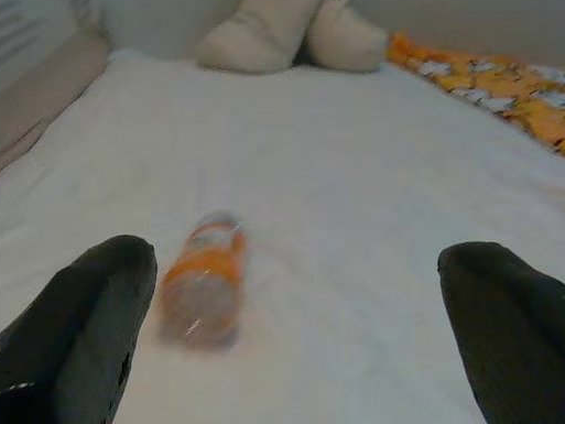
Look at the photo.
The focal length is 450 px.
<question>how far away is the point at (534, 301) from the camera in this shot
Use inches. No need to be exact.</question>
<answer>about 3 in</answer>
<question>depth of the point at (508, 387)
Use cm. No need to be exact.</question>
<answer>about 8 cm</answer>
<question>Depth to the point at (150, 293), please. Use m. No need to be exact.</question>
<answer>about 0.10 m</answer>
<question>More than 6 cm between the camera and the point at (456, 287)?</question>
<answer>yes</answer>
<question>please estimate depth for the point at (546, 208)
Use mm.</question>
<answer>about 566 mm</answer>
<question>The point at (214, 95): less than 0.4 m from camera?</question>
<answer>no</answer>
